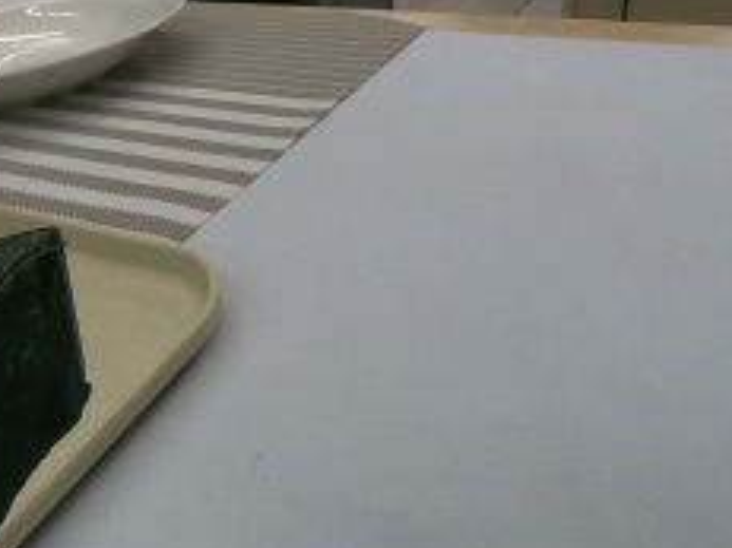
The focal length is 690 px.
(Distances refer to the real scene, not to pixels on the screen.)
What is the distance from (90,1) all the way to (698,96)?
1.322 feet

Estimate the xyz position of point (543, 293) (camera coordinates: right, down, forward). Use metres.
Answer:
(0.058, 0.006, 0.226)

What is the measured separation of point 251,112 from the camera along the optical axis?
36.6 centimetres

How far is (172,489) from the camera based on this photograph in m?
0.178

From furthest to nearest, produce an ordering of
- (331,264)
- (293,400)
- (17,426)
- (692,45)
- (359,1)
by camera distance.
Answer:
(359,1) → (692,45) → (331,264) → (293,400) → (17,426)

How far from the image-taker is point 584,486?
0.543ft

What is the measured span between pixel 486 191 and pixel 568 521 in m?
0.152

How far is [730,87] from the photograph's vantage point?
338mm

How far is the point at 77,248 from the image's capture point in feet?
0.860

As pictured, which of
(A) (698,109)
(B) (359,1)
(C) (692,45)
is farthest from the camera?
(B) (359,1)

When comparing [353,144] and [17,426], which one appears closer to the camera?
[17,426]

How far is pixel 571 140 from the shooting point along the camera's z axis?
1.012 ft

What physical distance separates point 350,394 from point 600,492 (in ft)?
0.235

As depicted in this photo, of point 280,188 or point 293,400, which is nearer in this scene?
point 293,400

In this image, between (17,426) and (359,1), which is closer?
(17,426)

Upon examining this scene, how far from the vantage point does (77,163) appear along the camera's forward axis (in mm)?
336

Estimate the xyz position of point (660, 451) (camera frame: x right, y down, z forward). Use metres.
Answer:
(0.073, 0.044, 0.171)

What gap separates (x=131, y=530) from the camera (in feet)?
0.556

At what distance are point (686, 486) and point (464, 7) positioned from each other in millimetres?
2826

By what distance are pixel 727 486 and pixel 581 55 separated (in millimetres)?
293

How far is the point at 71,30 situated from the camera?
481mm

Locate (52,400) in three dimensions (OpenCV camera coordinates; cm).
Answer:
(-3.8, 1.5, 8.4)
